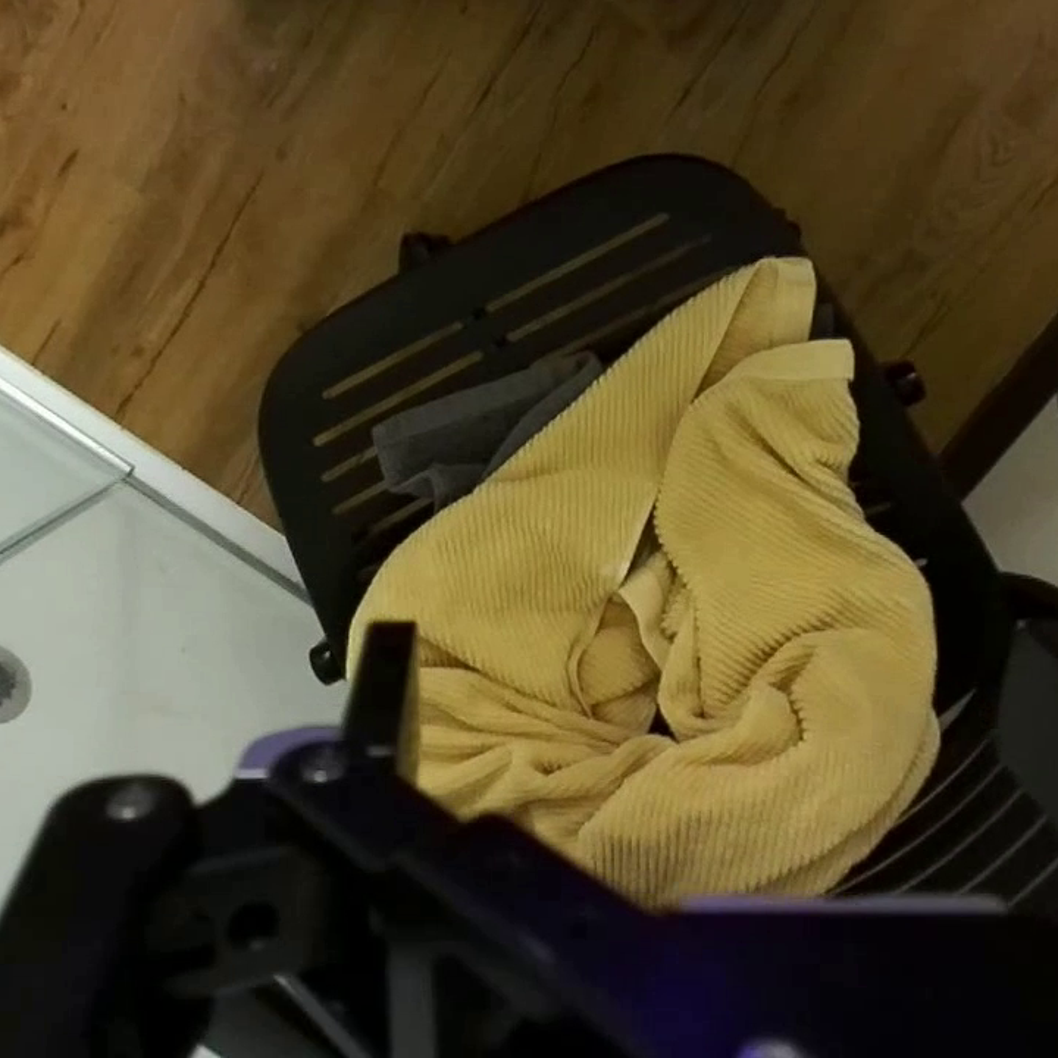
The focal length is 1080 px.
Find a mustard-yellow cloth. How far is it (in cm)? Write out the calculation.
Position in the image: (661, 575)
Endpoints: (537, 435), (881, 835)
Apparent span = sqrt((881 - 537)^2 + (835 - 435)^2) = 528 px
Actual span ≈ 33.5 cm
Depth = focal length * actual span / apparent span = 1080 * 33.5 / 528 = 68.5 cm
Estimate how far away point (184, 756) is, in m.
1.372
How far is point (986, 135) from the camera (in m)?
1.190
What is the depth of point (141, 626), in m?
1.334
